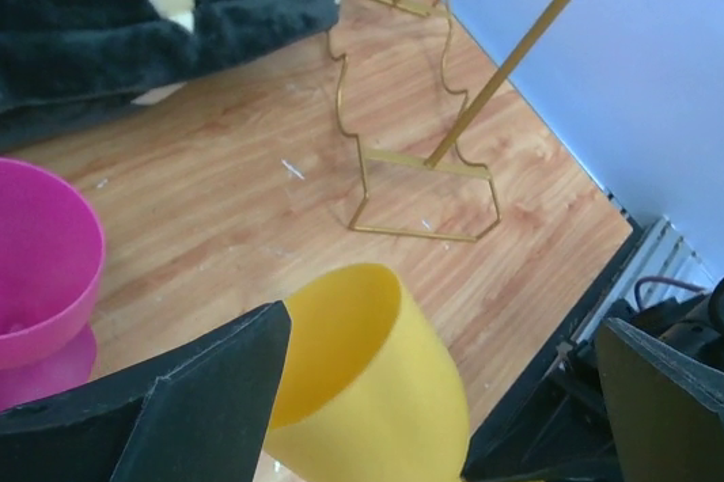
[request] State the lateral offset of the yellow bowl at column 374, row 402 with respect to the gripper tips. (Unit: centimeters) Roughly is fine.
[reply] Left: 2 cm.
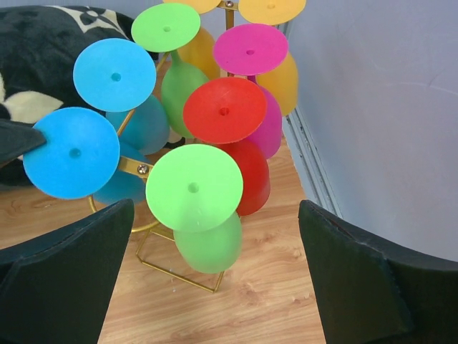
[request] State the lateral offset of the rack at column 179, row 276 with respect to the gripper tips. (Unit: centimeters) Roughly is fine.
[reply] Left: 8 cm.
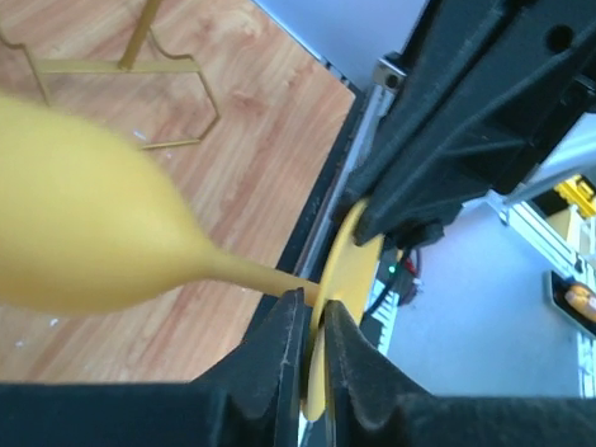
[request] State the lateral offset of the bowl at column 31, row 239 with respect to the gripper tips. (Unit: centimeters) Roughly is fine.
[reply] Left: 8 cm.
